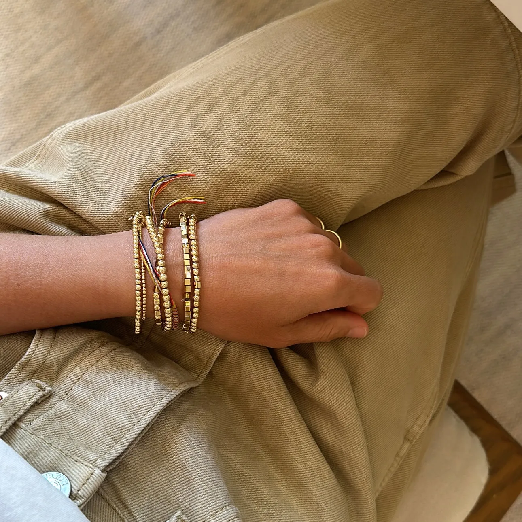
Work out how far the point at <417, 119> is from the camera's viewpoint.
15.4 inches
Q: distance between the point at <175, 109> and the gold beaded bracelet at <138, 272>?
3.7 inches
Guess how far the gold beaded bracelet at <138, 272> is from the lens.
14.5 inches
Tell me the distance from the viewpoint to the point at <383, 171>.
15.4 inches
does the point at <175, 109> sit further than 30 inches away from the lens
(yes/no)
No
